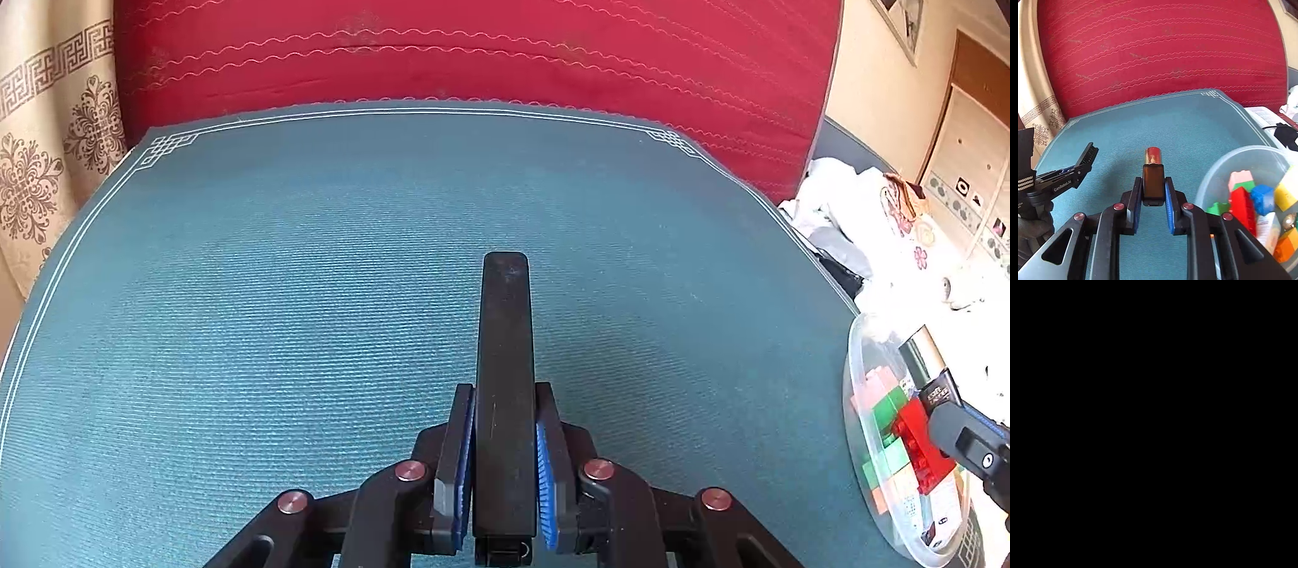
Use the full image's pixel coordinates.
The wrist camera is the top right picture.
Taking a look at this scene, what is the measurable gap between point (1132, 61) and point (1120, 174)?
1.782ft

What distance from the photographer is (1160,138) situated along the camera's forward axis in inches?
12.77

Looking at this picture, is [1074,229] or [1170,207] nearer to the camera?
[1074,229]

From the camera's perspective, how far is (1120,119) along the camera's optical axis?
455mm

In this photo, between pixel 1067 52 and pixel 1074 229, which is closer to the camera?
pixel 1074 229

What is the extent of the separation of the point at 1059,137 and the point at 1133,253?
55.2 cm

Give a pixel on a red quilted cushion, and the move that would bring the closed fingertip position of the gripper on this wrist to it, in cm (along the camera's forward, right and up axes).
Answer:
[1159, 49], offset (40.4, 1.7, 48.0)

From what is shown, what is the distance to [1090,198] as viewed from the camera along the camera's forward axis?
0.709ft

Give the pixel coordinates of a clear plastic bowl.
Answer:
(1237, 155)

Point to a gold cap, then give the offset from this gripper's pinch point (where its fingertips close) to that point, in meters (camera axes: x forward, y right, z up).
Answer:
(1153, 155), offset (0.004, 0.000, 0.028)

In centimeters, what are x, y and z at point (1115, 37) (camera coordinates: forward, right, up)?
(48.3, -19.8, 51.0)

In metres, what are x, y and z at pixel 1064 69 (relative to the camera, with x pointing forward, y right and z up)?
(0.528, -0.517, 0.407)

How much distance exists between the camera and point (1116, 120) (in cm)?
45.4

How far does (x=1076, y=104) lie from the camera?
635mm

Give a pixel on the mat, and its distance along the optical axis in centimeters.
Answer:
[1187, 129], 33.3 centimeters

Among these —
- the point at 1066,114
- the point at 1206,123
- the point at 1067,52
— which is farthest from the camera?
the point at 1066,114

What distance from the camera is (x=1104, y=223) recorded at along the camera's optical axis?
55 millimetres

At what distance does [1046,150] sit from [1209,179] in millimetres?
585

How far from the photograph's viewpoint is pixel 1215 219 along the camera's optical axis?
6.7 cm

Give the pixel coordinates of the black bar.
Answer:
(1024,148)

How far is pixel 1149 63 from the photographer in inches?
22.22

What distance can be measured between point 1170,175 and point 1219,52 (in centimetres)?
67.8
